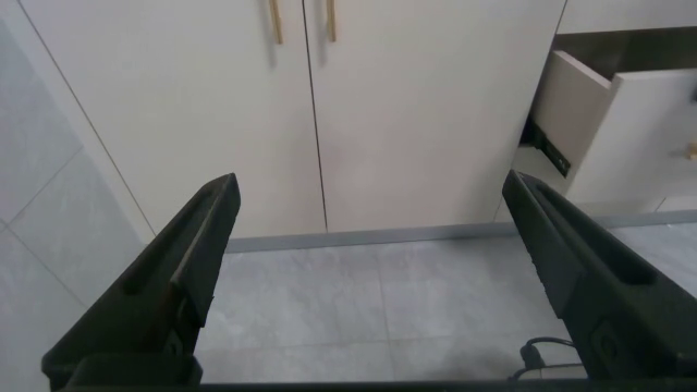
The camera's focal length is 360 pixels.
Prompt: Which sits in front relative to the camera, the spot at (358, 201) or the spot at (295, 259)?
Response: the spot at (358, 201)

Prompt: Is the spot at (180, 188) more distant from the camera than 2000 mm? Yes or no?
Response: no

Prompt: Can you tell how far the spot at (674, 260) is from the camera? Give it in millimeters.
Response: 923 mm

Prompt: Which is farther out, the spot at (375, 194) or the spot at (607, 14)?
Response: the spot at (375, 194)

Prompt: From this vantage point, how far off is the spot at (95, 256)? Give it in millimeters.
Response: 659 mm

